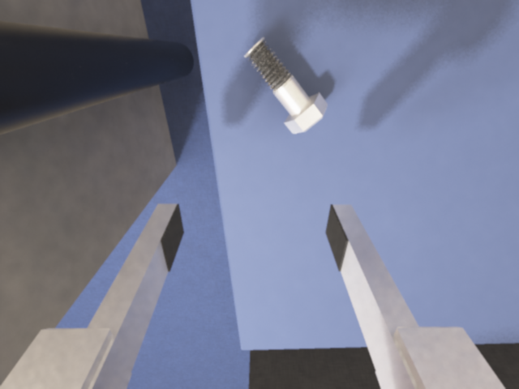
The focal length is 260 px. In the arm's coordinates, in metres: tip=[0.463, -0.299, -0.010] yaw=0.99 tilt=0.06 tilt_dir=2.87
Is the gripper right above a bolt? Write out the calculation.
Bolt: pixel (287, 90)
Going straight down, the gripper lands at: (256, 171)
Error right in the image: about 0.017 m
Error up in the image: about 0.063 m
Image right, in the arm's axes = (cos(yaw), sin(yaw)) = (cos(0.99), sin(0.99)) = (0.549, 0.836)
Image up, in the arm's axes = (-sin(yaw), cos(yaw)) = (-0.836, 0.549)
Move = error right * image right + error up * image up = 0.017 * (0.549, 0.836) + 0.063 * (-0.836, 0.549) = (-0.043, 0.049) m
Goal = tip + move = (0.463, -0.299) + (-0.043, 0.049) = (0.420, -0.250) m
Distance to move = sqrt((-0.043)^2 + 0.049^2) = 0.065 m
Lined up (within 0.02 m)? 0.065 >= 0.02, so no
